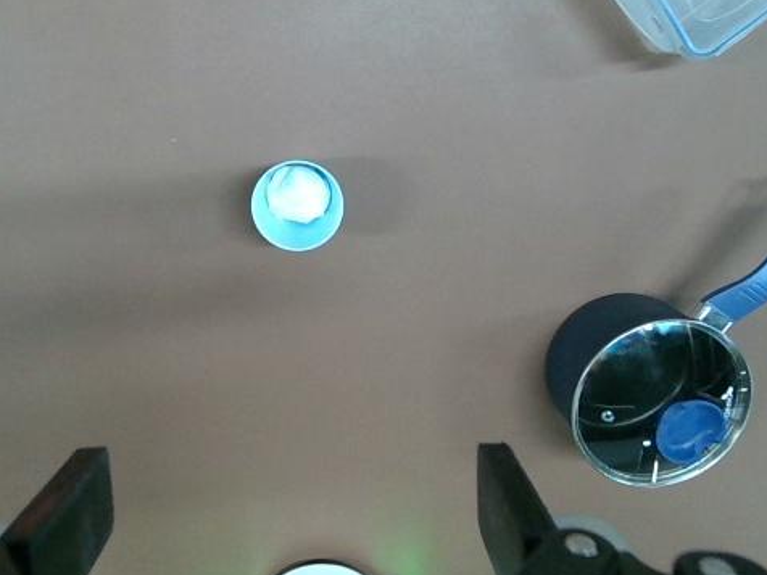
Getting the TCP in line with the blue cup at pixel (295,198) takes 25 mm left and 36 mm up.
In the pointing direction, the distance still to close between the jaws and the blue cup at pixel (295,198) is 437 mm.
